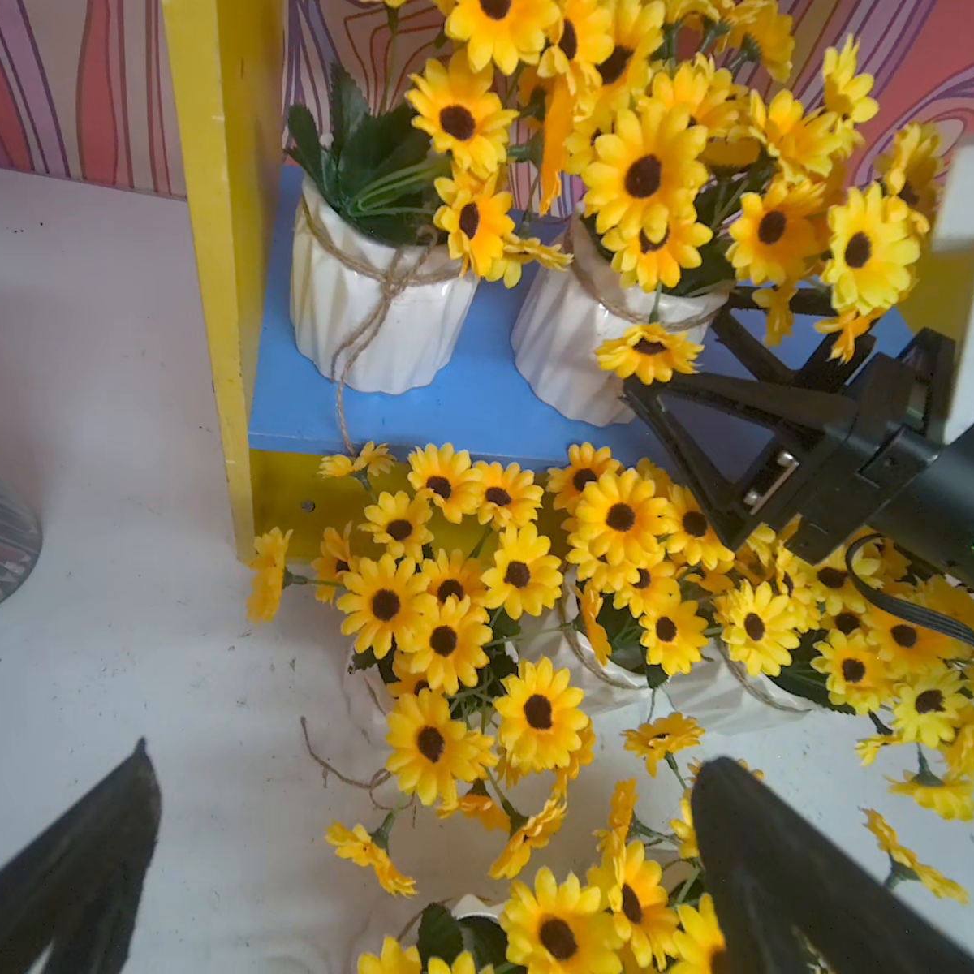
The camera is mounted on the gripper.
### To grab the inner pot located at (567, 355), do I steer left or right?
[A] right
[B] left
A

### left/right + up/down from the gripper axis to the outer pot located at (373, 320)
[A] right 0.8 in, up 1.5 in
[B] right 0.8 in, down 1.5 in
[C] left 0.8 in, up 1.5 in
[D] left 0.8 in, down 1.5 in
C

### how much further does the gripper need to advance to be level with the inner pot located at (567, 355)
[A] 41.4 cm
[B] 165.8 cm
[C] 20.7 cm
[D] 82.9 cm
C

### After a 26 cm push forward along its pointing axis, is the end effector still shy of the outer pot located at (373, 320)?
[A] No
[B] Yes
A

